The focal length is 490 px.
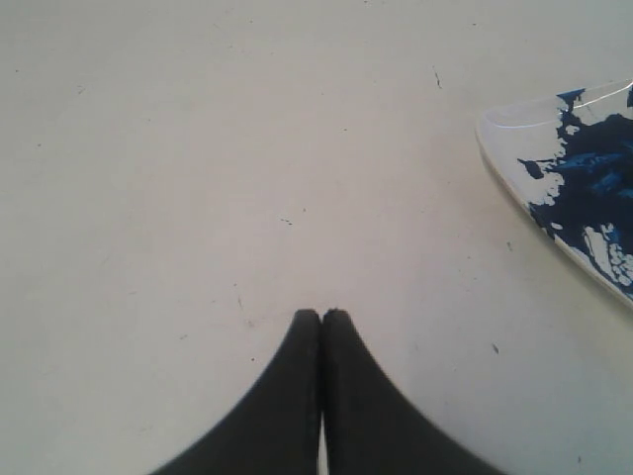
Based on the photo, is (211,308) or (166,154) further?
(166,154)

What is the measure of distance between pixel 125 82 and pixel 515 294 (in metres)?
0.36

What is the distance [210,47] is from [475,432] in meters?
0.41

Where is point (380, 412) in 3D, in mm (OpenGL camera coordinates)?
(10, -30, -75)

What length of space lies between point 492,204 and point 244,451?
0.977ft

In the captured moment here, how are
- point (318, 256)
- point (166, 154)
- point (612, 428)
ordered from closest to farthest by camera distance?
point (612, 428) → point (318, 256) → point (166, 154)

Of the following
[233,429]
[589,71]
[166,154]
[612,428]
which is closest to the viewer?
[233,429]

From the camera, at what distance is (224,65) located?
0.45 meters

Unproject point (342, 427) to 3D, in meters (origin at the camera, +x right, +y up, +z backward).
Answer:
(0.004, -0.031, -0.071)

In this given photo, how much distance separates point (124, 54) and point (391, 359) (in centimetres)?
38.0

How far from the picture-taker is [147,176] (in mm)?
341

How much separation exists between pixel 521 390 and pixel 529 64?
1.097 ft

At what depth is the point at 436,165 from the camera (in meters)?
0.36

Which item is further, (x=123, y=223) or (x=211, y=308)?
(x=123, y=223)

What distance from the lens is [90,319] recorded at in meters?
0.26

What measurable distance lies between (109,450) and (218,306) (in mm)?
83

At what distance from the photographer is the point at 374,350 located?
0.25m

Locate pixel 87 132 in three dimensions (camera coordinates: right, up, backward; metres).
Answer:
(-0.174, 0.064, -0.376)

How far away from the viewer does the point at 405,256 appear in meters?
0.30

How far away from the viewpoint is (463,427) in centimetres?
22.9

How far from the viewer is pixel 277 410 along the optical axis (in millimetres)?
75

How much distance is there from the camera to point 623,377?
0.813ft

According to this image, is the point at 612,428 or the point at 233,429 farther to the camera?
the point at 612,428
